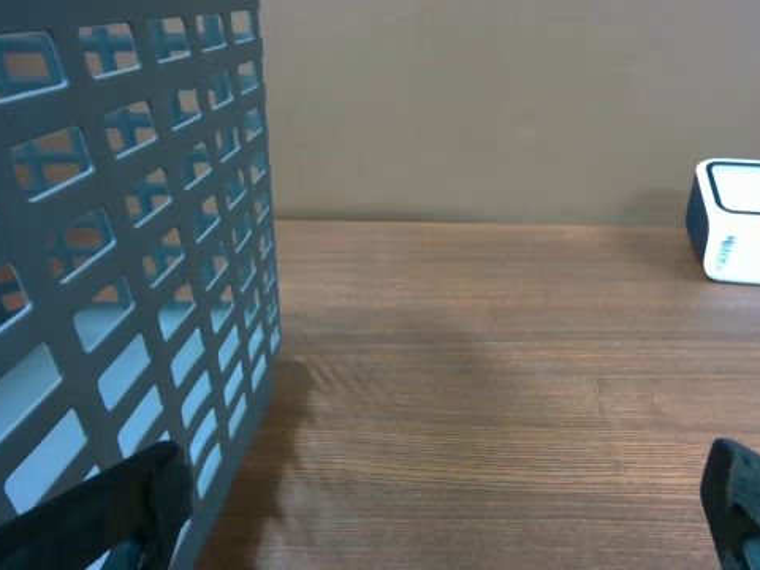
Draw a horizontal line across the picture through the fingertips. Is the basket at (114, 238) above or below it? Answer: above
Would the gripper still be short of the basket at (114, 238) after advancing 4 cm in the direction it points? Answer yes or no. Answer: yes
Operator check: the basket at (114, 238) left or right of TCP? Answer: left
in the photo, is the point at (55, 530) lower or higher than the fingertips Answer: lower
